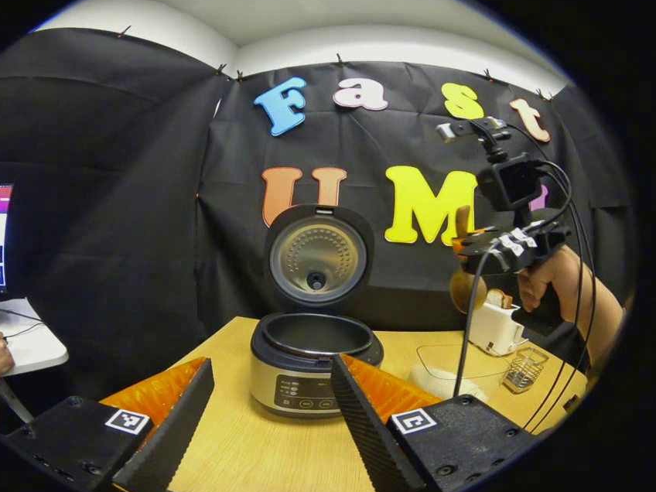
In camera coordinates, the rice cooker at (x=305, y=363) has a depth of 28 centimeters.
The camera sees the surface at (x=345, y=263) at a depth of 48 centimeters.
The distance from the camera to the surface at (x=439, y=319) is 77 centimeters.
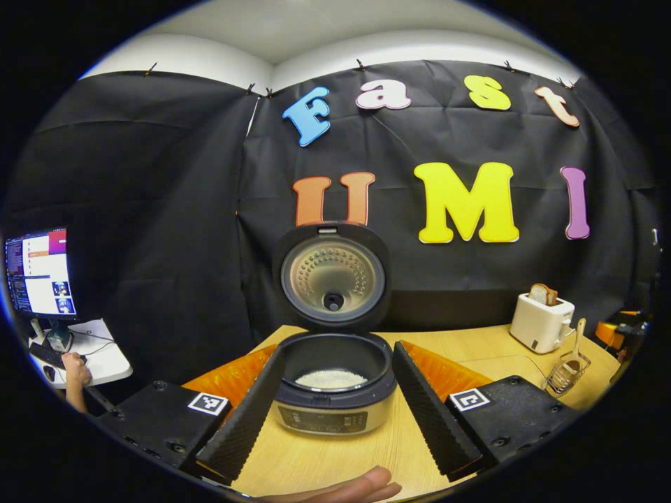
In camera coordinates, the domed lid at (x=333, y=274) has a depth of 40 centimeters.
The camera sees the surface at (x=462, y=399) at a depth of 6 centimeters.
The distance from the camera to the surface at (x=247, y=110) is 89 centimeters.
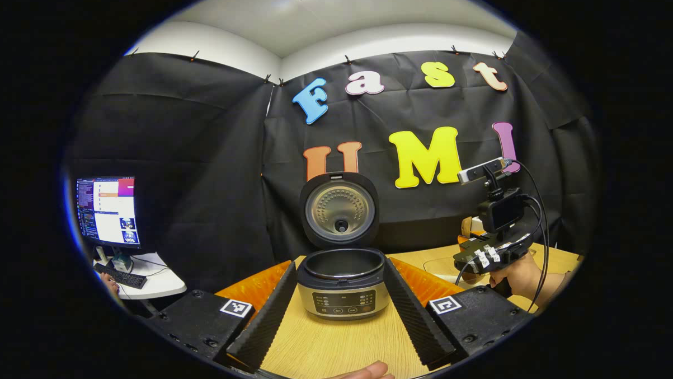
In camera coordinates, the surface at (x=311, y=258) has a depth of 40 centimeters.
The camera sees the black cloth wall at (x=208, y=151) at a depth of 73 centimeters.
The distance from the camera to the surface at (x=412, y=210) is 71 centimeters.
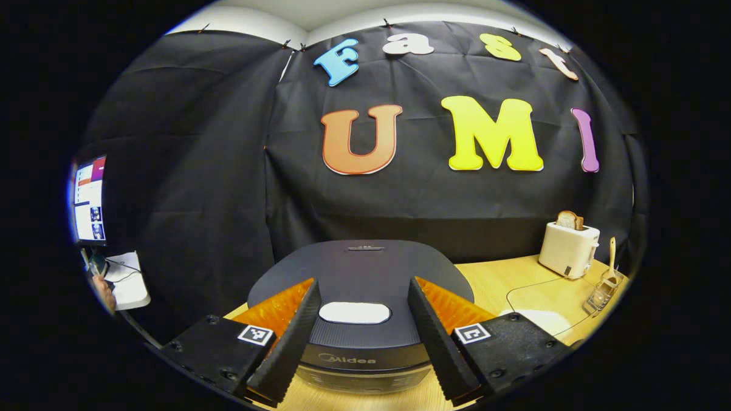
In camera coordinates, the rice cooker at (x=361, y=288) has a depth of 16 centimeters.
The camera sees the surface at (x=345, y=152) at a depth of 65 centimeters.
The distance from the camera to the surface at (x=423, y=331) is 9 centimeters.
